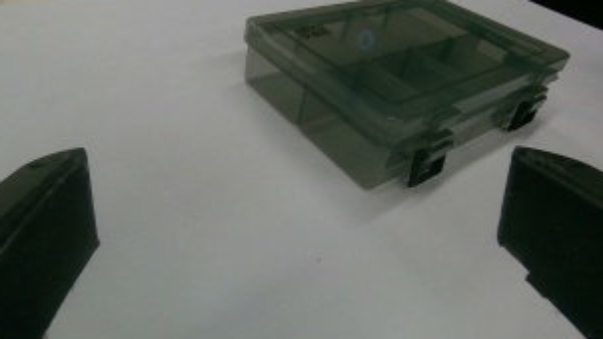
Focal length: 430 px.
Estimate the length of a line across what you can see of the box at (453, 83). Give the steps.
Actual size: about 20.2 cm
Opposite edges: (276, 108), (561, 68)
Size in the image = sqrt((561 - 276)^2 + (108 - 68)^2) = 288 px
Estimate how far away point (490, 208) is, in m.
0.244
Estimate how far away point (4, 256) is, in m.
0.062
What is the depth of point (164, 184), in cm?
22.4
